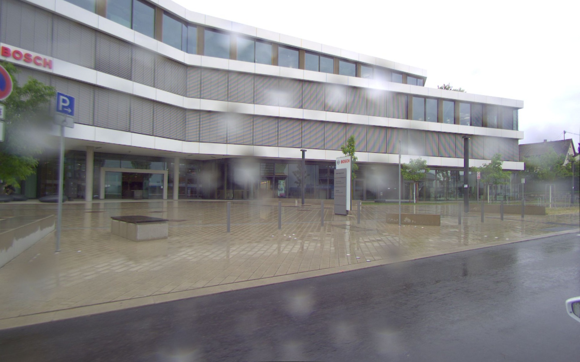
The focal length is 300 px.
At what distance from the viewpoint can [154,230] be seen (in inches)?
307

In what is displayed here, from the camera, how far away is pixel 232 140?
30.8 meters

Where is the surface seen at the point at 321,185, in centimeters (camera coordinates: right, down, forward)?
(772, 61, 7774)

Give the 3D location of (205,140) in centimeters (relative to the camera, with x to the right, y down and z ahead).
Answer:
(-875, -415, 2998)

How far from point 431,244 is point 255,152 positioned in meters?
25.0

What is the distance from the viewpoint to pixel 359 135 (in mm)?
35069

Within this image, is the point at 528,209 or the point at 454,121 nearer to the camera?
the point at 528,209

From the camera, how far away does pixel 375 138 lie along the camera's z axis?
35726mm

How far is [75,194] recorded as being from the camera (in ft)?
93.1

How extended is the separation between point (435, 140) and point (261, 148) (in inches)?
903

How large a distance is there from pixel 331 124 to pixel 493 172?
56.4 ft

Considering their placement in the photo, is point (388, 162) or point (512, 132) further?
point (512, 132)

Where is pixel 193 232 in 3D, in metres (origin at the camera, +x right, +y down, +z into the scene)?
(-2.90, 1.39, 8.71)

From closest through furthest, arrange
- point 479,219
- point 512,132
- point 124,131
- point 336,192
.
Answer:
1. point 479,219
2. point 336,192
3. point 124,131
4. point 512,132

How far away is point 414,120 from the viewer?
3696cm

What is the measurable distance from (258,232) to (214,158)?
27840 millimetres

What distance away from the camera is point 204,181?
35115mm

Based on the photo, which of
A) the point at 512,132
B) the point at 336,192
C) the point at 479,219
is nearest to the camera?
the point at 479,219

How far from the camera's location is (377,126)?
35865mm

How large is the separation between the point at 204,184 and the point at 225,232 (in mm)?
27295

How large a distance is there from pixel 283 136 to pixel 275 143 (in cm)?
117

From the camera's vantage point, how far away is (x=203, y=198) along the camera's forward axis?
3024cm
